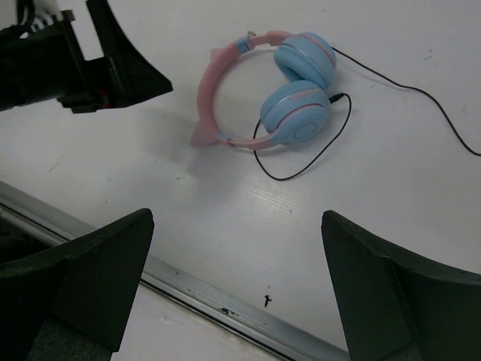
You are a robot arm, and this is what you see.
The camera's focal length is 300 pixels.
Measured against the claw, the ear cup at pixel (299, 58) lies right.
In the photo, the pink headband is found to the left of the gripper.
For the fingertips to be even with the ear cup at pixel (299, 58), the arm must advance 27.3 centimeters.
The pink headband lies ahead of the gripper tips, along the gripper axis, by 27.0 centimeters.
